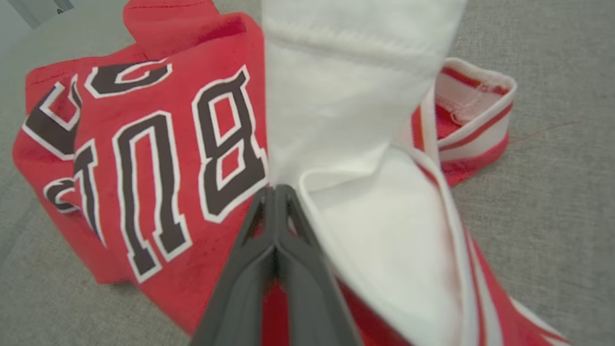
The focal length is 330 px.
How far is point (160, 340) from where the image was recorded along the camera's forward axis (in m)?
0.13

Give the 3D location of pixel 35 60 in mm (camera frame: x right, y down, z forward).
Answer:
(-317, -133, 341)

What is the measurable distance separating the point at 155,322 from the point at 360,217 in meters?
0.10

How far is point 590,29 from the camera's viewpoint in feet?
0.61

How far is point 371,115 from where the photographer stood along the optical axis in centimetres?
9.6

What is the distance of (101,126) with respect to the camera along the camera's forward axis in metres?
0.12

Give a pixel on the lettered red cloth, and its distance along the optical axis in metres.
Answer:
[156,143], 0.114 metres

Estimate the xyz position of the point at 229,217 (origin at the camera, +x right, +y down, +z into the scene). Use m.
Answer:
(-0.023, 0.013, 0.096)

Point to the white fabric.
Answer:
(342, 63)

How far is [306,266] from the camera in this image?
0.07 m

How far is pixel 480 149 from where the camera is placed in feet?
0.44

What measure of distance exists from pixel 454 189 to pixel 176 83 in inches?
4.78

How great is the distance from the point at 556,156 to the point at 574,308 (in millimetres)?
60

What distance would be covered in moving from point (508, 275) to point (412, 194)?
5.3 cm

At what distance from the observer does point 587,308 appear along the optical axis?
0.368 ft

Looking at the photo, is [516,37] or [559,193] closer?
[559,193]

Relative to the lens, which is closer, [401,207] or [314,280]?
[314,280]

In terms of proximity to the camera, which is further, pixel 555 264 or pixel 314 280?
pixel 555 264

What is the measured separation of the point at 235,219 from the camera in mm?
96
